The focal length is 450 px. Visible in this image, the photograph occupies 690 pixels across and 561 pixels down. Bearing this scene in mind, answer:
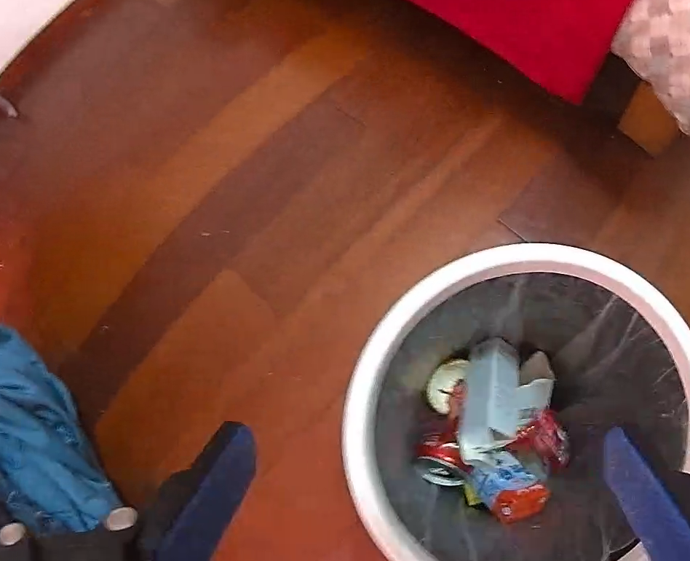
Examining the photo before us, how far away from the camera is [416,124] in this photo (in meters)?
0.645

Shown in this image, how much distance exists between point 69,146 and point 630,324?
1.021 meters

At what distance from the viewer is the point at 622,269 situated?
0.840 feet

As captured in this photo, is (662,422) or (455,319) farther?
(455,319)

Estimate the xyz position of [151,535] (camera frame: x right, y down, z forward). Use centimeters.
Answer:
(-3.9, 4.6, 6.8)

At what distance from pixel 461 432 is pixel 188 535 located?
0.338 m

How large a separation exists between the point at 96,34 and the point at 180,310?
0.914 metres

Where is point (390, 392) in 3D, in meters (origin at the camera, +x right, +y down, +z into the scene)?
(0.032, 0.081, 0.315)

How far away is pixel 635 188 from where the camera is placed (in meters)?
0.548

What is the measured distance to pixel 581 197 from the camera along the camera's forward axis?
1.836ft

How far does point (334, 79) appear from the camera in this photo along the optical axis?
2.318 feet

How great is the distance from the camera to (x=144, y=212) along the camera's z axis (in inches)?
27.13

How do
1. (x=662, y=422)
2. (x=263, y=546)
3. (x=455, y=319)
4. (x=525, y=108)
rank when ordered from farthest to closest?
1. (x=525, y=108)
2. (x=263, y=546)
3. (x=455, y=319)
4. (x=662, y=422)

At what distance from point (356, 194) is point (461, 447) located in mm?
380

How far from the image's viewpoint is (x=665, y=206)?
1.740ft

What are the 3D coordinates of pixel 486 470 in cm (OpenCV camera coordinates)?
(13.1, 18.4, 38.7)

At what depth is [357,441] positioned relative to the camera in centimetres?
25.7

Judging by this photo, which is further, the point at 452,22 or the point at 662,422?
the point at 452,22

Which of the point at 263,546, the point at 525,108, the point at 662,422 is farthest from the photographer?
the point at 525,108

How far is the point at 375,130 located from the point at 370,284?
246 mm

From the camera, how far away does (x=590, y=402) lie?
1.167ft

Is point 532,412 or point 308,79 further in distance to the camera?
point 308,79

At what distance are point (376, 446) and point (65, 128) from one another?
97.9cm
